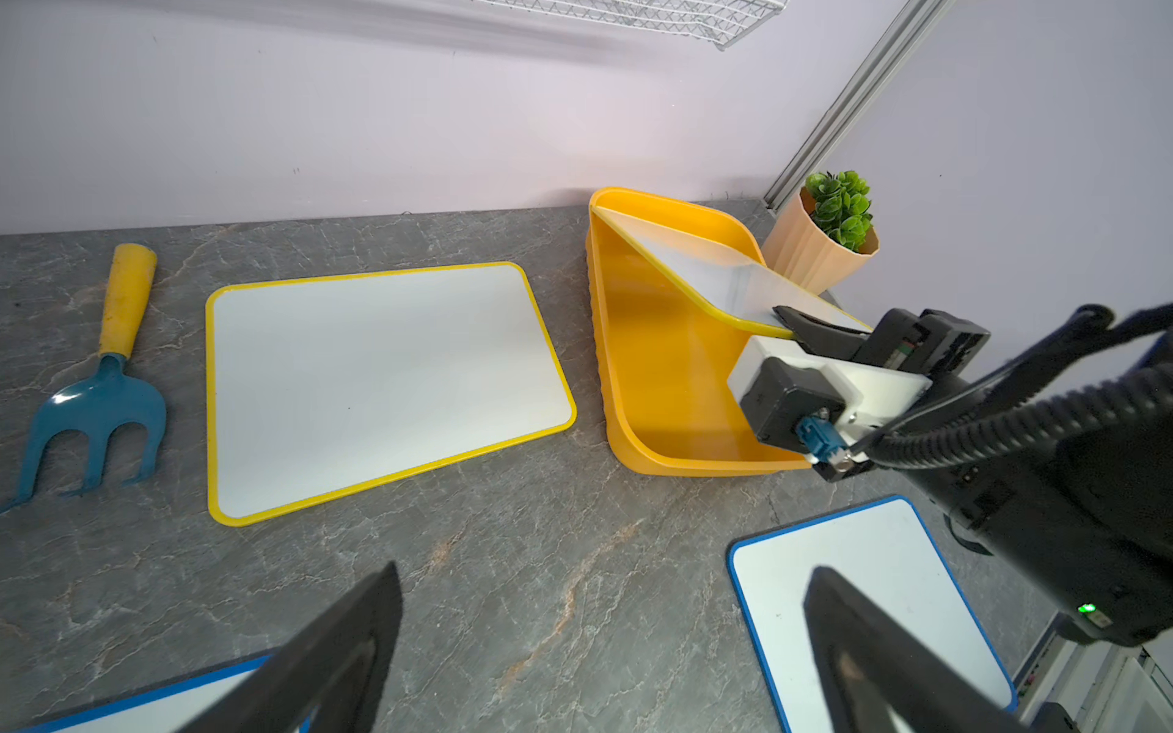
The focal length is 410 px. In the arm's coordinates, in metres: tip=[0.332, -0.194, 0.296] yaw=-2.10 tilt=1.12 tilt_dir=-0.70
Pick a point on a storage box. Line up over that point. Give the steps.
Storage box: pixel (635, 355)
Spot straight below the gripper: (474, 653)
Offset right in the picture ≈ 0.144 m
Offset up in the picture ≈ 0.279 m
Picture right, in the arm's axes = (cos(yaw), sin(yaw)) = (cos(-2.10), sin(-2.10)) = (-0.505, -0.863)
Picture up, in the arm's axes = (-sin(yaw), cos(yaw)) = (0.863, -0.505)
Move = offset right · picture right + offset up · picture up = 0.144 · (-0.505, -0.863) + 0.279 · (0.863, -0.505) = (0.168, -0.265) m
Target = tip + move = (0.332, -0.194) + (0.168, -0.265) = (0.500, -0.459) m
Distance to move = √(0.168² + (-0.265)²) = 0.314 m
Lined up already (within 0.02 m)? 0.314 ≥ 0.02, so no
